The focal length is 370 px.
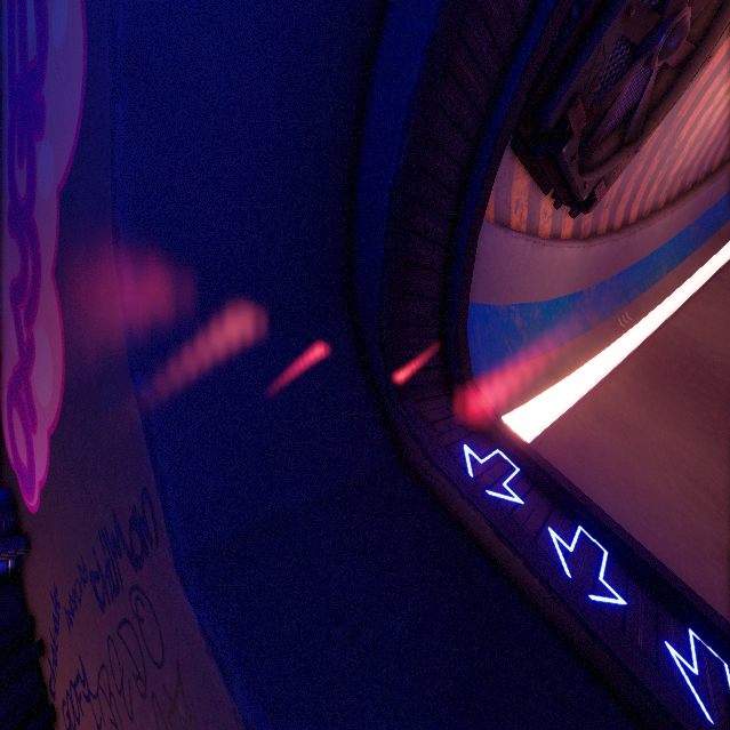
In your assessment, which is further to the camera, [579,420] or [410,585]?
[579,420]

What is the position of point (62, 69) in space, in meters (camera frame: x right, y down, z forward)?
(-2.55, -2.50, 3.09)

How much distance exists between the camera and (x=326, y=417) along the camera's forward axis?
3.62 metres

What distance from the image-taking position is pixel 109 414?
9.11ft

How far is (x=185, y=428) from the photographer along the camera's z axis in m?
2.59

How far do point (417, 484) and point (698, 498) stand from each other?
9263 millimetres

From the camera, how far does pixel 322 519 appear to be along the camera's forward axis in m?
2.99

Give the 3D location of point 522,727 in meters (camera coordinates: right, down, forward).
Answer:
(1.06, 2.44, 2.46)

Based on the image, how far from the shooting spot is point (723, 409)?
13384 millimetres

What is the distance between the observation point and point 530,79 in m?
5.41

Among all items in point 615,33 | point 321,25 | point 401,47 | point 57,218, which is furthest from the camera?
point 615,33

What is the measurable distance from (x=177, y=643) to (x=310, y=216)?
3784 millimetres

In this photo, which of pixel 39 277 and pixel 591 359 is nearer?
pixel 39 277

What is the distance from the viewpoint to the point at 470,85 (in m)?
4.92

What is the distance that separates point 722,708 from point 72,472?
259 inches

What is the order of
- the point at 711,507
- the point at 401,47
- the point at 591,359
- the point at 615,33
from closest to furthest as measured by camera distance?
1. the point at 401,47
2. the point at 615,33
3. the point at 711,507
4. the point at 591,359

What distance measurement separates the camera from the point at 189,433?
2590mm

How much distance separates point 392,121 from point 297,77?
3.63ft

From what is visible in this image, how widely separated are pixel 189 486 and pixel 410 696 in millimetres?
1927

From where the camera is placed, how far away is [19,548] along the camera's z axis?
15.4 ft

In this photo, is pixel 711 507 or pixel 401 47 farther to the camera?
pixel 711 507

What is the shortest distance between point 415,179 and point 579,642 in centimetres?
493

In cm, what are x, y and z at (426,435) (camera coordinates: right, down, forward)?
(72, 82, 422)
